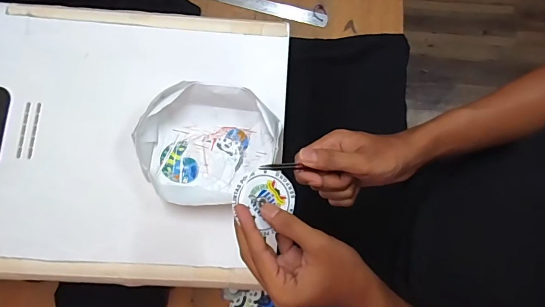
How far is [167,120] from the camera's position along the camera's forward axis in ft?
1.84

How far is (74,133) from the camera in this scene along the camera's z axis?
566 millimetres

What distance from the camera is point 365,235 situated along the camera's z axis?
0.73 metres

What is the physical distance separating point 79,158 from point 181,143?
147mm

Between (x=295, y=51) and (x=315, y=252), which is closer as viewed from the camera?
(x=315, y=252)

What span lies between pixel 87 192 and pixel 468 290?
503 mm

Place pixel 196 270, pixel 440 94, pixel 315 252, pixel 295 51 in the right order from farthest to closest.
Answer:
1. pixel 440 94
2. pixel 295 51
3. pixel 196 270
4. pixel 315 252

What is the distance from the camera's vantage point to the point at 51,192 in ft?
1.82

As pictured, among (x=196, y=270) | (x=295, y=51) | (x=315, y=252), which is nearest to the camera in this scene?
(x=315, y=252)

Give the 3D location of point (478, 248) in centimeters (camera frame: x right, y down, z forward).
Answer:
(22.8, 10.5, 41.2)

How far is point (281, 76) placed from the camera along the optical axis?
57.4 cm

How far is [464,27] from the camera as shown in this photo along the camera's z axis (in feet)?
5.14

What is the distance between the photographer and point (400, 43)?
0.74 m

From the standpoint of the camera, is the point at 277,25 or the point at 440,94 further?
the point at 440,94

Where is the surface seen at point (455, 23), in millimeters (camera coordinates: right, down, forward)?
(789, -561, 1569)

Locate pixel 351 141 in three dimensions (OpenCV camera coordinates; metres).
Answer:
(0.084, -0.013, 0.394)

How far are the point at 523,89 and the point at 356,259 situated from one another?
0.26 metres

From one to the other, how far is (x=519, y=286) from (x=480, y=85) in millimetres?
1346

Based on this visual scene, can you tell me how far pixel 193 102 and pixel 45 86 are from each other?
22.1cm

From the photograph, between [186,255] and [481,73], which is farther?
[481,73]

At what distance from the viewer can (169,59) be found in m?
0.57

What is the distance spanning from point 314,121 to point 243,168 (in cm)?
24.5

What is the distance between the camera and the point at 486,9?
157.6 cm
